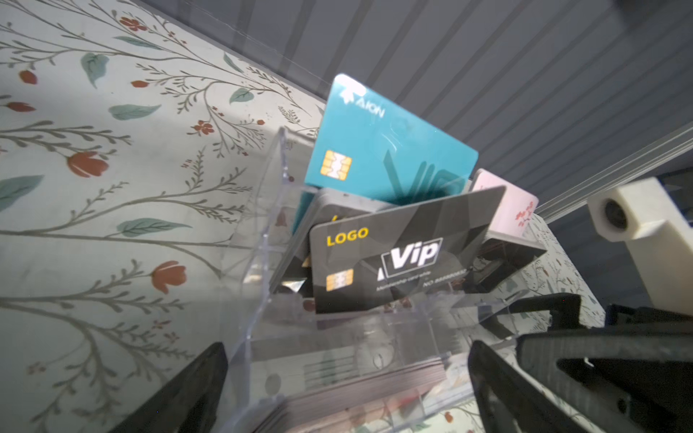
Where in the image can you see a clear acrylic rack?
(337,337)

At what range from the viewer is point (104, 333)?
0.10 metres

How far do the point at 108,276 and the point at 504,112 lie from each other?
1.750 ft

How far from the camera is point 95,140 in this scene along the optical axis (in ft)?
0.47

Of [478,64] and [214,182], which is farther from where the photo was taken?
[478,64]

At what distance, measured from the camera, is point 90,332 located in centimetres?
10.2

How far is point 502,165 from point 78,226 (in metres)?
0.64

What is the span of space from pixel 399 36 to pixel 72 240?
14.17 inches

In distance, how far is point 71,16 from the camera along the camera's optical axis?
176 mm

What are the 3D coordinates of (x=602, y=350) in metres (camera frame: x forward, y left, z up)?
(0.109, -0.115, -0.056)

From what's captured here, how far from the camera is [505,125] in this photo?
44.5 centimetres

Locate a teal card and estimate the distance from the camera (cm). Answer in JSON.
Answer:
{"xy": [390, 149], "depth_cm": 10.3}

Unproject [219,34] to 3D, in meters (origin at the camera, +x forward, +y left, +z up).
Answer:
(0.286, 0.149, 0.201)

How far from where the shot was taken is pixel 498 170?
54.6 centimetres

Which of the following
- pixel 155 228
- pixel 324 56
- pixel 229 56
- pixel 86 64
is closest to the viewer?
pixel 155 228

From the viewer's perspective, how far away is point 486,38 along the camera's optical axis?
0.33 metres

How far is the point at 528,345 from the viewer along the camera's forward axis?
0.12 metres

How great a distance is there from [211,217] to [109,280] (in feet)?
0.19

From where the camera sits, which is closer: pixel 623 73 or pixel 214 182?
pixel 214 182
